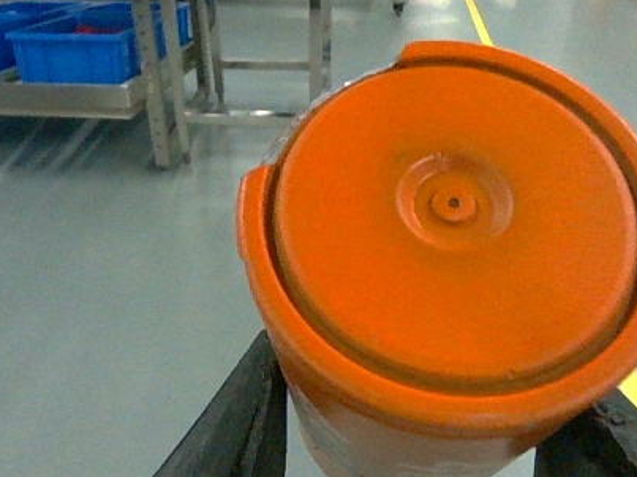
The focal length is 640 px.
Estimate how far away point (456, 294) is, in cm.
6.4
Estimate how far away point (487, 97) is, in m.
0.072
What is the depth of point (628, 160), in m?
0.070
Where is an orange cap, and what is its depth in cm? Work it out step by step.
Position in the image: (460, 236)
Opposite edges: (352, 84), (566, 418)
Apparent size = sqrt((566 - 352)^2 + (418 - 84)^2) = 397 px
Real size ≈ 4.2 cm
Distance from the camera = focal length * real size / apparent size = 640 * 4.2 / 397 = 6.8 cm
